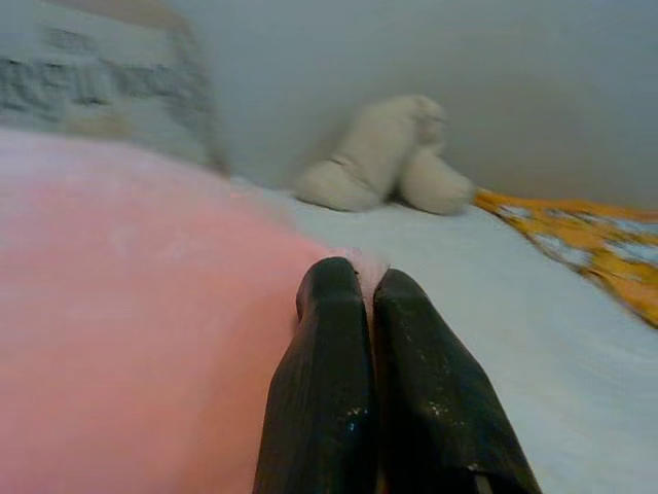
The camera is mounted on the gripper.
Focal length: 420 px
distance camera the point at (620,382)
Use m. 0.518 m.
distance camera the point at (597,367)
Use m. 0.542 m.
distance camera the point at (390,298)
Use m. 0.077 m.
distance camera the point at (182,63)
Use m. 1.020 m.
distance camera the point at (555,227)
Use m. 1.059 m.
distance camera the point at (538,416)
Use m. 0.447 m.
